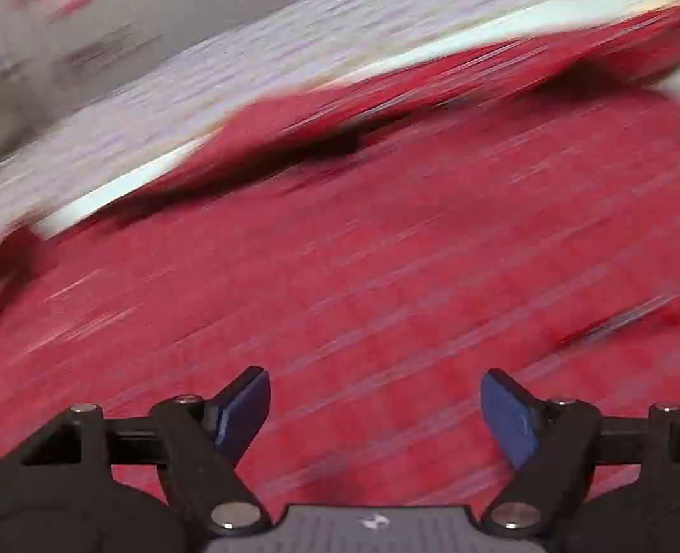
Depth comparison between the spot at pixel (572, 362) and the spot at pixel (295, 79): which is farther?
A. the spot at pixel (295, 79)
B. the spot at pixel (572, 362)

A

Depth comparison between the spot at pixel (285, 318) and the spot at pixel (142, 88): which is farther?
A. the spot at pixel (142, 88)
B. the spot at pixel (285, 318)

A

What is the distance between the camera and the spot at pixel (252, 304)?
A. 553 millimeters
B. 273 millimeters

B

Please tell me the depth of the spot at pixel (473, 202) as seen from the camera.
A. 142 millimeters
B. 276 millimeters

B

How far off is the spot at pixel (437, 207) from whoever took this picture?
A. 283 millimeters
B. 148 millimeters
C. 540 millimeters

A

